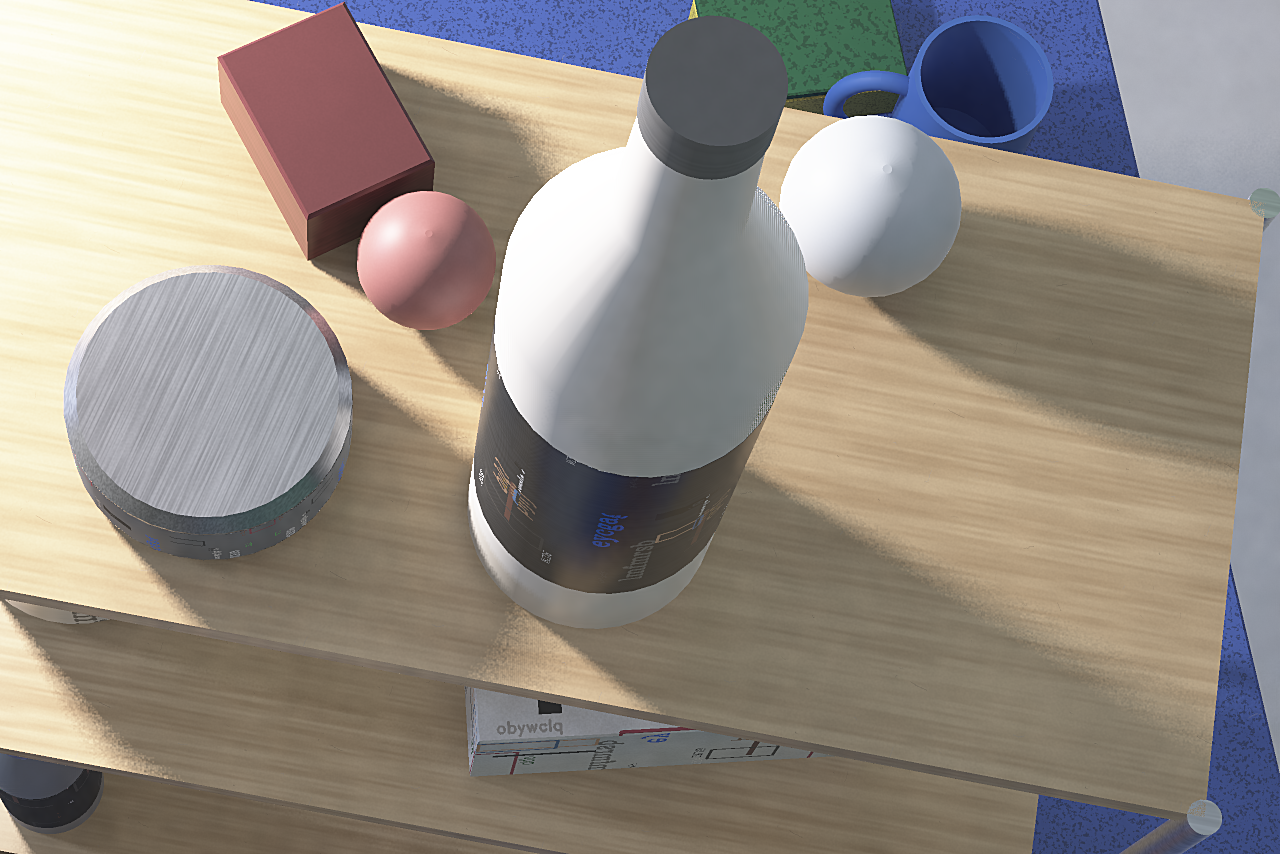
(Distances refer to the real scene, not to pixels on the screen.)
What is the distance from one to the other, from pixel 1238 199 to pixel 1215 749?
0.519 meters

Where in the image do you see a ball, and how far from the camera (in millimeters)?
(426,260), 844 millimeters

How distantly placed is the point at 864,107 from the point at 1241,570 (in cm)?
95.8

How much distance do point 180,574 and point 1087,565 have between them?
280mm

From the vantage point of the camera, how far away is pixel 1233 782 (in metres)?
1.376

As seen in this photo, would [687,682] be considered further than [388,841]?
No

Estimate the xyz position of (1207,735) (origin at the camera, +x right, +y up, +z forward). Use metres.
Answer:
(0.175, -0.095, 0.864)

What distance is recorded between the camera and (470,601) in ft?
2.800

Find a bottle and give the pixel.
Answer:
[639, 342]

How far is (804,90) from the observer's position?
1.431 meters

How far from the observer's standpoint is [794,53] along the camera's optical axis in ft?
4.716

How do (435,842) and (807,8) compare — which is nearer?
(435,842)

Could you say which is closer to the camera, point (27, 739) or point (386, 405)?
point (386, 405)

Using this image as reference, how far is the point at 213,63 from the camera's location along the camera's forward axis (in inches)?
35.54

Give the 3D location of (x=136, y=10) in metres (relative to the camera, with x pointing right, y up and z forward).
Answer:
(-0.162, 0.134, 0.906)

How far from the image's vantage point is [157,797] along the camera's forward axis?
1305mm

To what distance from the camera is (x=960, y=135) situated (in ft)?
4.463

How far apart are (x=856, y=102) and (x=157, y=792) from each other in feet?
1.638

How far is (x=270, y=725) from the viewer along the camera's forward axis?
42.45 inches
